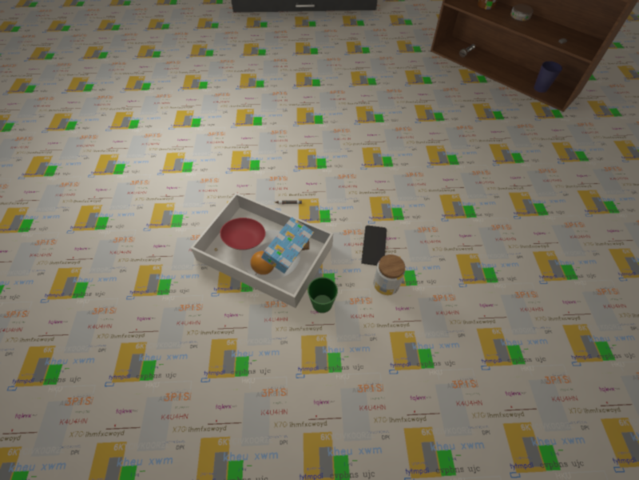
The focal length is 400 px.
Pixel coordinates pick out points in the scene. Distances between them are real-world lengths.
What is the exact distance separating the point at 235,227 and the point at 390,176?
2.065 feet

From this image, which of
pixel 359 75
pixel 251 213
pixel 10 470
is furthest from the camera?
pixel 359 75

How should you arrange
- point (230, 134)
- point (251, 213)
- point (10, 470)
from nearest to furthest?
point (10, 470), point (251, 213), point (230, 134)

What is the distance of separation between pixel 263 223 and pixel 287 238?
20.8 centimetres

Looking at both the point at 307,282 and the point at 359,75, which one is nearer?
the point at 307,282

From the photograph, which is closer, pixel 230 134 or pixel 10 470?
pixel 10 470

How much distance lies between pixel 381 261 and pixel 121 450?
85.4cm

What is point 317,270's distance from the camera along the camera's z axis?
4.307 ft

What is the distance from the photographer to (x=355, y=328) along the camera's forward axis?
3.962 ft

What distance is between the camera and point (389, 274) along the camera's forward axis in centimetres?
117.5

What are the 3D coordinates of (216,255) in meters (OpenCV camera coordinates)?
(-0.347, 0.052, 1.346)

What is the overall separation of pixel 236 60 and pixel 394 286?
1438mm

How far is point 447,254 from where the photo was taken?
1.357m

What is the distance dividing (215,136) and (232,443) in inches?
46.23

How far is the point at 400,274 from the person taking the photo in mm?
1175

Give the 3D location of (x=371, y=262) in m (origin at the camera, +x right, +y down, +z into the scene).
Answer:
(0.173, 0.075, 1.328)

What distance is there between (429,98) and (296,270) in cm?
107.7

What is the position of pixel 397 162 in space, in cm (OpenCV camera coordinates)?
(31.1, -31.1, 160.2)

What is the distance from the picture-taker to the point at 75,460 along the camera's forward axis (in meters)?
1.007

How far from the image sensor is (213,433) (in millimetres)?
1044

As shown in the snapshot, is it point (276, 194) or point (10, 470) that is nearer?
point (10, 470)

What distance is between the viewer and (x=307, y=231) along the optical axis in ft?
4.232

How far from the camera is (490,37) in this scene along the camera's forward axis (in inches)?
77.90
